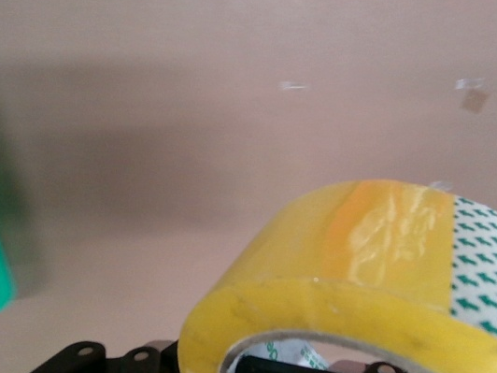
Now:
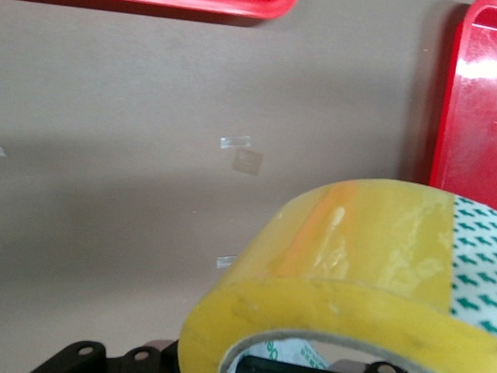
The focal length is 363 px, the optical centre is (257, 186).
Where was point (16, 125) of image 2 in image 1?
[318, 66]
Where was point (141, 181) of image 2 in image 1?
[392, 114]
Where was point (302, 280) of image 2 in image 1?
moved
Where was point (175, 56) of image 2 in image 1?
[442, 5]
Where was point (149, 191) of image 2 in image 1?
[396, 123]
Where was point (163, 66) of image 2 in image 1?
[431, 14]
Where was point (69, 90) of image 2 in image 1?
[359, 36]
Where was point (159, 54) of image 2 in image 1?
[430, 3]
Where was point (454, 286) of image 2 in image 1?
on the gripper
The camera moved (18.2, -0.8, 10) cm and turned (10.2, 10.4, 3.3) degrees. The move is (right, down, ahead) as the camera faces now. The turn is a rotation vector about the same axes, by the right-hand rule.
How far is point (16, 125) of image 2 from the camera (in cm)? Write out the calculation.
Same point in image 1: (318, 66)
Lens distortion: small
With the camera's turn undone = (318, 66) rotated by (-10.2, -10.4, -3.3) degrees = (245, 134)
Parallax in x = 245 − 16 = 229 px
Pixels from centre = 245 − 257 = -12 px
Depth = (focal length × move right − pixels from centre × move ahead) ÷ parallax = (363 × 18.2 − (-12) × 10) ÷ 229 = (6606.6 − (-120)) ÷ 229 = 6726.6 ÷ 229 = 29.4 cm
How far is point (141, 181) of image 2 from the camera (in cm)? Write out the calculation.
Same point in image 1: (392, 114)
Lens distortion: small
With the camera's turn undone = (392, 114) rotated by (-10.2, -10.4, -3.3) degrees = (317, 176)
Parallax in x = 317 − 141 = 176 px
Pixels from centre = 317 − 257 = 60 px
Depth = (focal length × move right − pixels from centre × move ahead) ÷ parallax = (363 × 18.2 − 60 × 10) ÷ 176 = (6606.6 − 600) ÷ 176 = 6006.6 ÷ 176 = 34.1 cm
